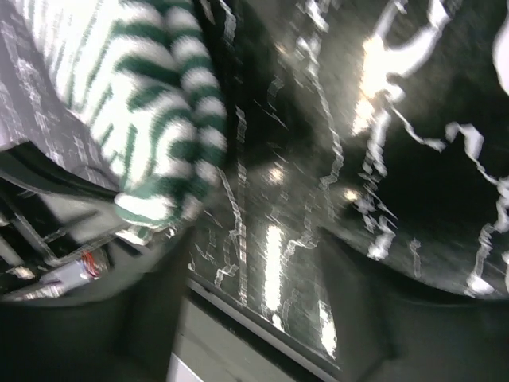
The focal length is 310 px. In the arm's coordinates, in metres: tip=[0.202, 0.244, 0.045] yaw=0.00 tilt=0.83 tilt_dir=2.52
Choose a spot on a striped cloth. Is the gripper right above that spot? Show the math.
Striped cloth: at (128, 63)
Going straight down, the gripper lands at: (294, 210)
Gap right in the picture ≈ -0.049 m
Gap up in the picture ≈ 0.077 m
Picture right, in the arm's axes = (cos(yaw), sin(yaw)) = (cos(0.00), sin(0.00)) = (1.000, 0.000)
Picture up, in the arm's axes = (-sin(yaw), cos(yaw)) = (0.000, 1.000)
Move = gap right × picture right + gap up × picture up = -0.049 × (1.000, 0.000) + 0.077 × (0.000, 1.000) = (-0.049, 0.077) m
New position = tip + move = (0.202, 0.244) + (-0.049, 0.077) = (0.153, 0.321) m
Length of the move = √((-0.049)² + 0.077²) = 0.091 m
Lined up (within 0.02 m)? 0.091 ≥ 0.02, so no
